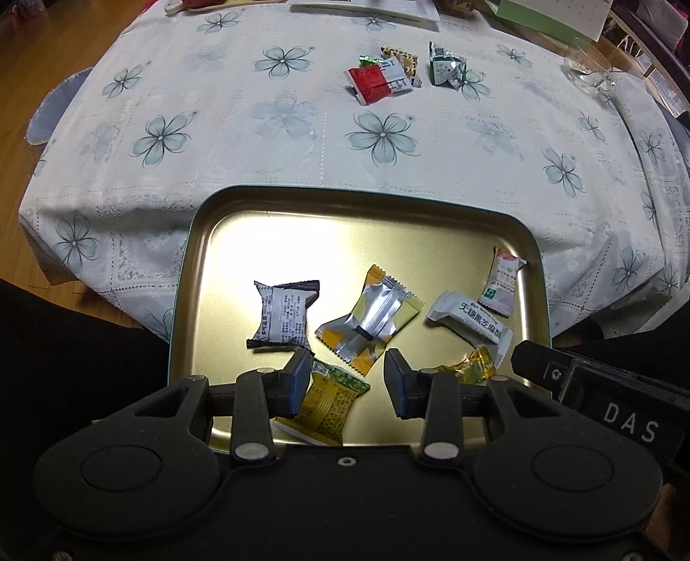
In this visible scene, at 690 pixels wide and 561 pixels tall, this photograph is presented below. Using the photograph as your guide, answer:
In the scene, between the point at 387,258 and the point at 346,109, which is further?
the point at 346,109

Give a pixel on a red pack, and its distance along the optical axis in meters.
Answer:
(371, 83), 0.325 meters

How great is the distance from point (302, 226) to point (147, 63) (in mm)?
401

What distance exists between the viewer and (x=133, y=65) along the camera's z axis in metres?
0.336

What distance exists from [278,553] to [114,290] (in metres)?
0.380

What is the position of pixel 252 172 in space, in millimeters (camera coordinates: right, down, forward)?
(-96, -110, 299)

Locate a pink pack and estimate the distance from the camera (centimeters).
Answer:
[503, 280], 27.4 centimeters

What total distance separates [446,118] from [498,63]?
8.46 inches

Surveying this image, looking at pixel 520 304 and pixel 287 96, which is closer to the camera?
pixel 520 304

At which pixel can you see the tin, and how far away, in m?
(195,275), 0.253 m

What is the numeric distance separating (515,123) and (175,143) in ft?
1.420

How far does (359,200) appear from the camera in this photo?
0.886 ft

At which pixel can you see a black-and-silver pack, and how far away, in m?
(282, 317), 0.236 m

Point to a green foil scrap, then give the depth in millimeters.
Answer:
(368, 61), 341 millimeters

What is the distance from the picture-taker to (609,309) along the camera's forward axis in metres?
0.491

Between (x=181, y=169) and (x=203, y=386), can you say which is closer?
(x=203, y=386)

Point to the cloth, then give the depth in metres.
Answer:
(215,141), 0.306 metres

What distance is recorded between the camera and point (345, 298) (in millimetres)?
270

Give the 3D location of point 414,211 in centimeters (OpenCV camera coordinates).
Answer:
(6.0, -6.4, 28.3)

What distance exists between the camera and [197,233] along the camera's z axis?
0.251 m

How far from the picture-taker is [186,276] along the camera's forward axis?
240mm

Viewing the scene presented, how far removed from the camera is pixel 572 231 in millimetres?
321

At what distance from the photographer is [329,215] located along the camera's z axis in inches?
11.25
